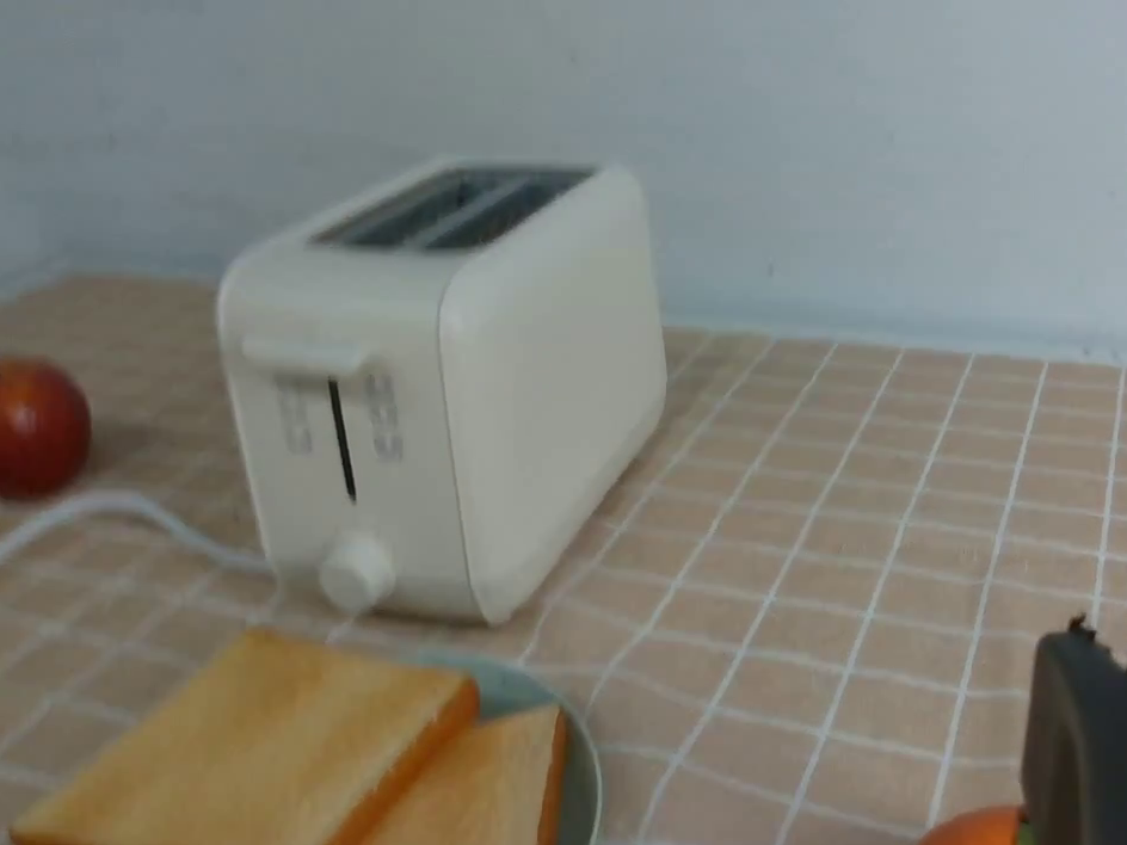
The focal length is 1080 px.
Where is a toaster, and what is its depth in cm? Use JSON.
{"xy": [441, 395], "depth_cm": 43.4}
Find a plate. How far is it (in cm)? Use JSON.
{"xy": [571, 763], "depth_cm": 40.7}
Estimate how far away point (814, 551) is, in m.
0.551
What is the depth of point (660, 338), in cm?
63.0
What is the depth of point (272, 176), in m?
0.963
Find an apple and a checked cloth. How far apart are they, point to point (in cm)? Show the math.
Apple: at (13, 423), depth ≈ 61.7 cm
Checked cloth: at (857, 538), depth ≈ 55.7 cm
Offset across the image ≈ 47.3 cm
Depth offset = 61.7 - 55.7 = 6.0 cm
Straight-line distance = √(offset across the image² + depth offset²) = √(47.3² + 6.0²) = 47.7 cm
